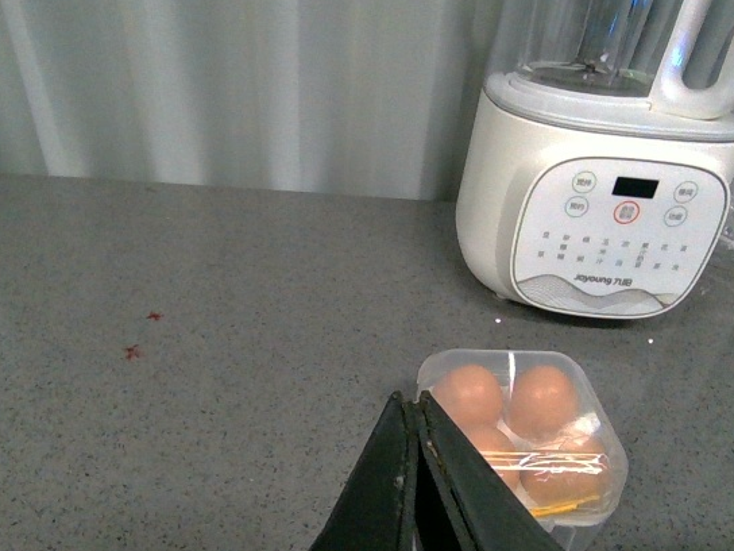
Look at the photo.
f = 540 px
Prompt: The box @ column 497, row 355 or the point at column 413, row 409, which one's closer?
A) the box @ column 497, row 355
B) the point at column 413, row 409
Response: B) the point at column 413, row 409

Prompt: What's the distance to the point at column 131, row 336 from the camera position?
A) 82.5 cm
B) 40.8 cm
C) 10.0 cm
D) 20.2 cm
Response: B) 40.8 cm

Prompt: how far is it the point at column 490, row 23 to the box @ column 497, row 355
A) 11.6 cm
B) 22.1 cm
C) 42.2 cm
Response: C) 42.2 cm

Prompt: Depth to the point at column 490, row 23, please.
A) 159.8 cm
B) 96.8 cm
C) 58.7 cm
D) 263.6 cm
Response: C) 58.7 cm

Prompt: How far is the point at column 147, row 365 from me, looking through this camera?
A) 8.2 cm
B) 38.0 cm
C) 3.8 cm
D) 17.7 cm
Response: B) 38.0 cm

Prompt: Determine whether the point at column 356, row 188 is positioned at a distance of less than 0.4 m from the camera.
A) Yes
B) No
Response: B) No

